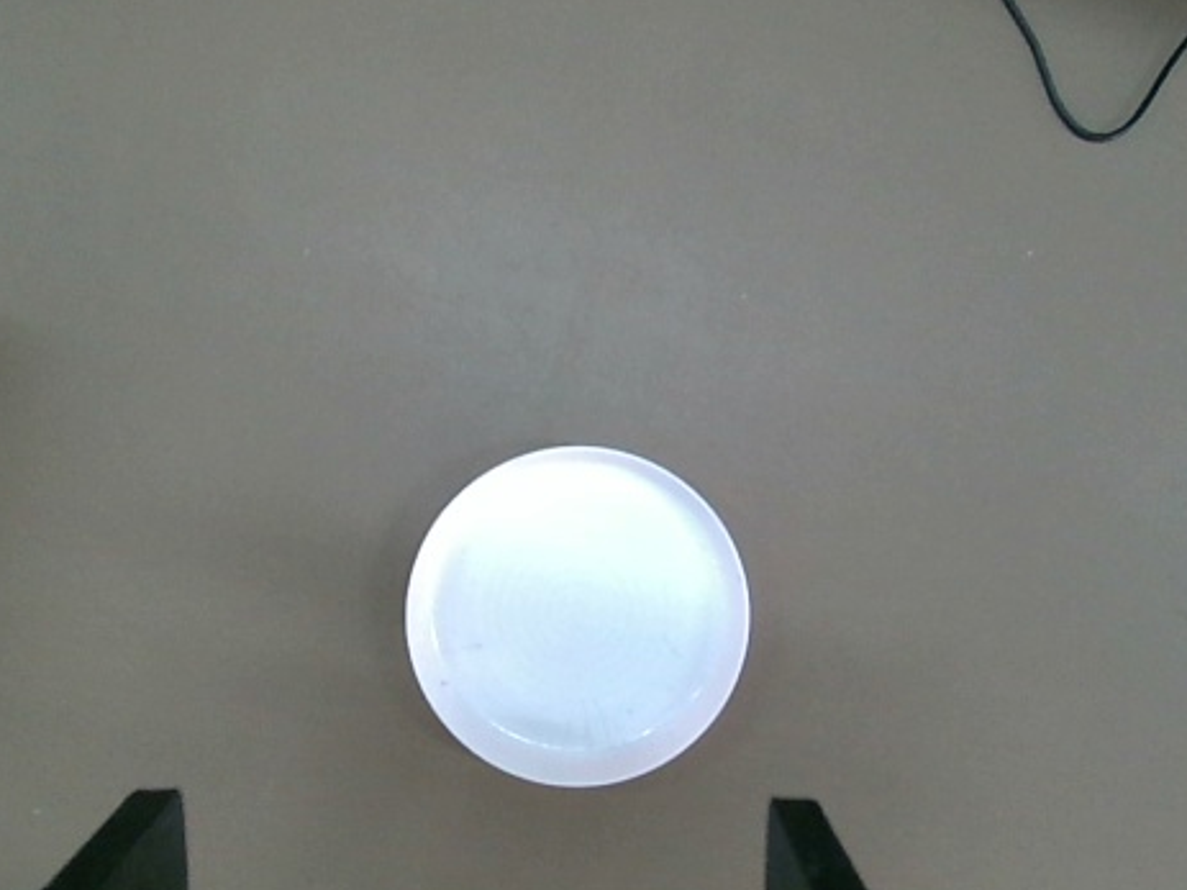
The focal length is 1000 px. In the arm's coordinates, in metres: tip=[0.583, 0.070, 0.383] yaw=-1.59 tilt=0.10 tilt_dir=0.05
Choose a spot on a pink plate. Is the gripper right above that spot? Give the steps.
Pink plate: at (580, 614)
Spot straight below the gripper: (529, 558)
Gap right in the picture ~ 0.027 m
Gap up in the picture ~ -0.031 m
Picture right, in the arm's axes = (cos(yaw), sin(yaw)) = (cos(-1.59), sin(-1.59)) = (-0.019, -1.000)
Picture up, in the arm's axes = (-sin(yaw), cos(yaw)) = (1.000, -0.019)
Move = gap right * picture right + gap up * picture up = 0.027 * (-0.019, -1.000) + (-0.031) * (1.000, -0.019) = (-0.032, -0.026) m
Goal = tip + move = (0.583, 0.070) + (-0.032, -0.026) = (0.551, 0.044) m
Length of the move = sqrt((-0.032)**2 + (-0.026)**2) = 0.041 m
Lined up (within 0.02 m)? 0.041 >= 0.02, so no
